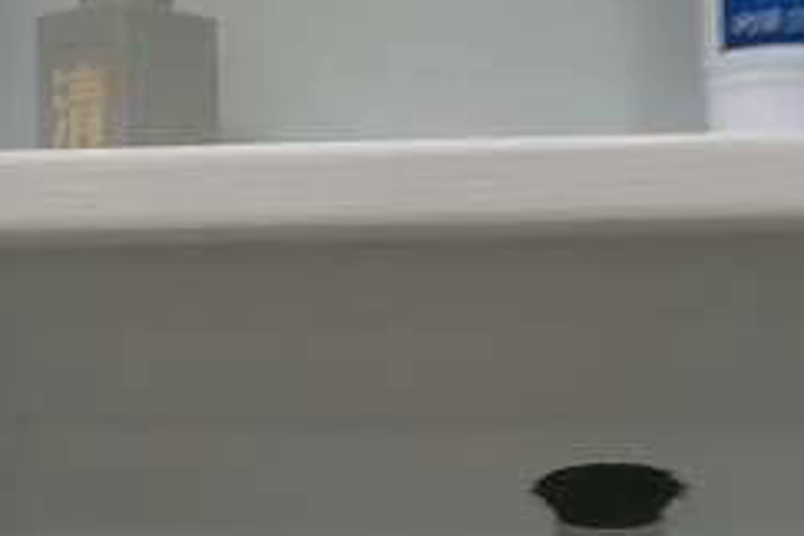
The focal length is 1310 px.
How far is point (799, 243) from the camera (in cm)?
35.6
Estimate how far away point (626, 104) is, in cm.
35.7
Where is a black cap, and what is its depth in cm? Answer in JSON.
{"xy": [607, 497], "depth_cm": 29.8}
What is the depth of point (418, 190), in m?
0.265
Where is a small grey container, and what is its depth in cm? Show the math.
Position in the image: (130, 71)
Opposite edges: (38, 67), (216, 67)
Size in pixels = 216 − 38 = 178 px
Physical size ≈ 4.3 cm
Distance from the camera = focal length × physical size ÷ size in pixels = 1310 × 4.3 ÷ 178 = 31.6 cm
